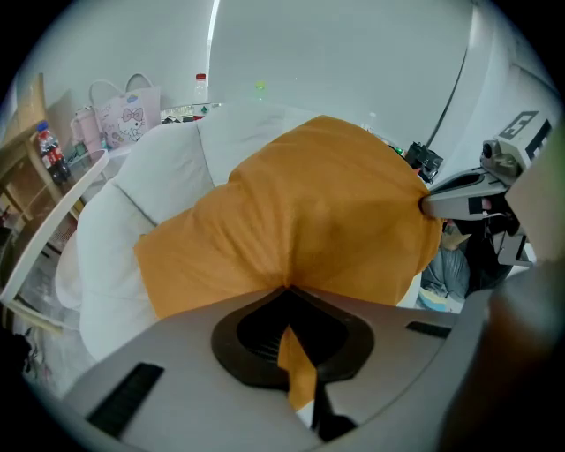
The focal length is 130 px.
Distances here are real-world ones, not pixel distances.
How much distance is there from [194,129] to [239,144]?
136 millimetres

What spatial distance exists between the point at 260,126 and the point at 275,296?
0.37m

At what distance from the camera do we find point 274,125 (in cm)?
30.8

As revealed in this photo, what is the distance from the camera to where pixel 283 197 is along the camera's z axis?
13.5 cm

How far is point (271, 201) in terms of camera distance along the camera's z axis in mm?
135

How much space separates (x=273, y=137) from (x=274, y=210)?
274mm

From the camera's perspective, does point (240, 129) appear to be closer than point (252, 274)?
No

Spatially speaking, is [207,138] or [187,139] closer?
[187,139]

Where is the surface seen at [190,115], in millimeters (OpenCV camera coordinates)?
(-454, -532, 465)

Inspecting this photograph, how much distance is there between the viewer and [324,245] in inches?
5.06

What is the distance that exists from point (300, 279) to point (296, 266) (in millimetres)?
13

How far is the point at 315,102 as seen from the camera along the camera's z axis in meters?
0.50

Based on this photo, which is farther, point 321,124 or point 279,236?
point 321,124

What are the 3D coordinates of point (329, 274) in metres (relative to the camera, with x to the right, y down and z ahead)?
(0.046, 0.050, 0.123)

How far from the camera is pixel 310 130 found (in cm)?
18.8

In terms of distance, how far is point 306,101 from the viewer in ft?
1.63

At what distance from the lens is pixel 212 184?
0.32 metres

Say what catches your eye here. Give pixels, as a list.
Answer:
- white table (62,211)
- white padded seat (131,211)
- pink tote bag (131,108)
